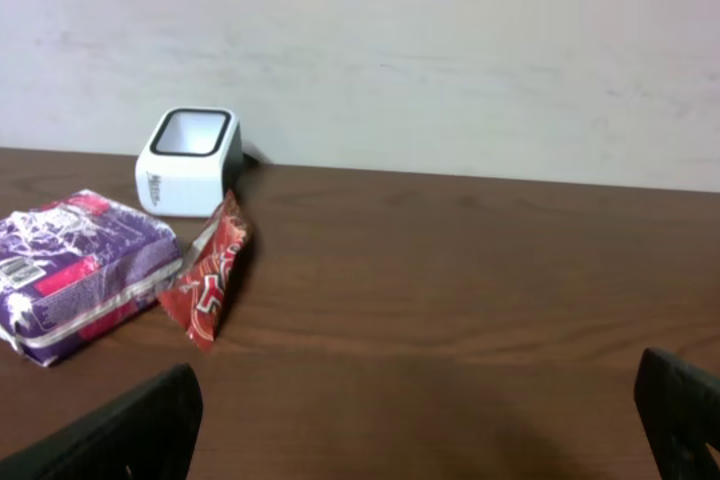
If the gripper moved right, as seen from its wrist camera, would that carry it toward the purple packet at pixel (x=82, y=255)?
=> no
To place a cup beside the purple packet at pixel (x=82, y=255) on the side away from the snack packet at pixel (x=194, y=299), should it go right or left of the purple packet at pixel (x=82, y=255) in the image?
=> left
